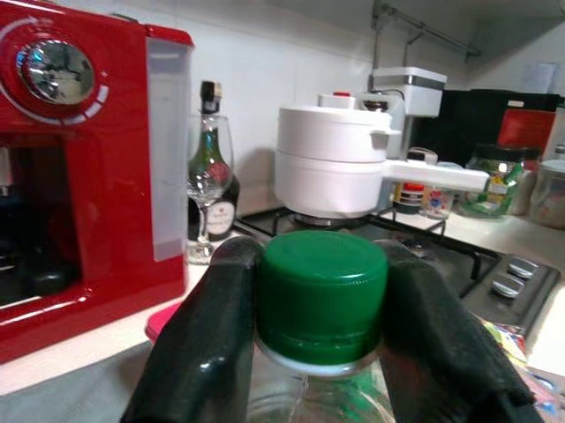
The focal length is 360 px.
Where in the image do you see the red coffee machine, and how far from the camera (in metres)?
[74, 159], 0.282 metres

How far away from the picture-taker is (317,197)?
0.55 metres

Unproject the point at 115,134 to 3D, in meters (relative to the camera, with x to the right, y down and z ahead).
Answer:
(-0.141, -0.064, 0.295)

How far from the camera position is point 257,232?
1.930 feet

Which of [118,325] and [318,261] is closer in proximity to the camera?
[318,261]

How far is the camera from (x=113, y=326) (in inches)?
13.45

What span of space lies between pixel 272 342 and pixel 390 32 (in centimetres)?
107.2

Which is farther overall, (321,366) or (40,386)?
(40,386)

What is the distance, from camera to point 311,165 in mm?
539

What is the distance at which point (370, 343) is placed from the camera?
75mm

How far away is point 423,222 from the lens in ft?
2.41

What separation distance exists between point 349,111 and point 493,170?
48.6 cm

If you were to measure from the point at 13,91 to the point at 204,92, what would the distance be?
0.29 m

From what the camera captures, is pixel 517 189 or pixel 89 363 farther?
pixel 517 189

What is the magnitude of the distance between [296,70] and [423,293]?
0.74 meters

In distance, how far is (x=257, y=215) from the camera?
2.135ft

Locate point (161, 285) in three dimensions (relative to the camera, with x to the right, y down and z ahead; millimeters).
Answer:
(-131, 78, 376)

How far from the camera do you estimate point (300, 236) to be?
92 mm
